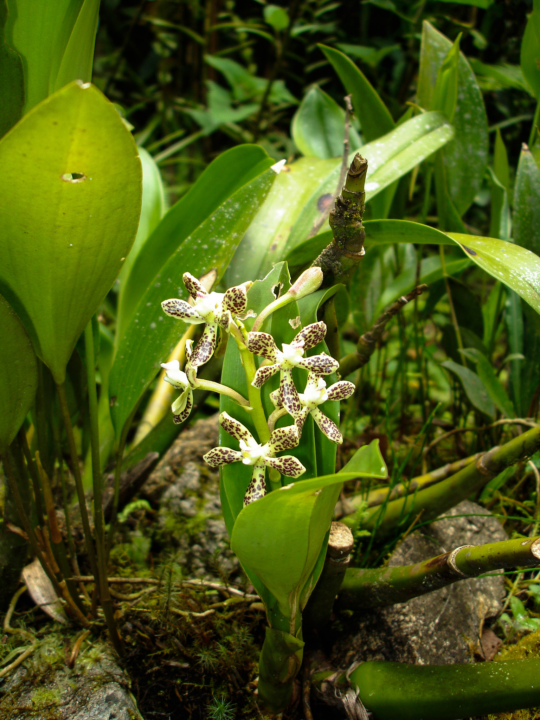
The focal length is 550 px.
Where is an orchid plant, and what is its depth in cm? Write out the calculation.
Position in the image: (269, 439)
Opposite edges: (251, 284), (287, 698)
Apparent size = sqrt((287 - 251)**2 + (698 - 284)**2) = 416 px
Actual size ~ 20.1 cm
Depth = focal length * actual size / apparent size = 550 * 20.1 / 416 = 26.6 cm
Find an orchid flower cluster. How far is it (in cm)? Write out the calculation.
Position in the image: (274, 363)
Opposite edges: (189, 274), (297, 475)
Apparent size = sqrt((297 - 189)**2 + (475 - 274)**2) = 228 px
Actual size ~ 10.8 cm
Depth = focal length * actual size / apparent size = 550 * 10.8 / 228 = 26.1 cm
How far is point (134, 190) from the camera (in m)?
0.244
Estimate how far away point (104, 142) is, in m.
0.223
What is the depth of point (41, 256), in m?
0.249
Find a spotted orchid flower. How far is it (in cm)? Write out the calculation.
Position in the image: (257, 454)
Opposite edges: (210, 450), (304, 468)
Apparent size = sqrt((304 - 210)**2 + (468 - 450)**2) = 96 px
Actual size ~ 4.5 cm
Depth = focal length * actual size / apparent size = 550 * 4.5 / 96 = 25.8 cm
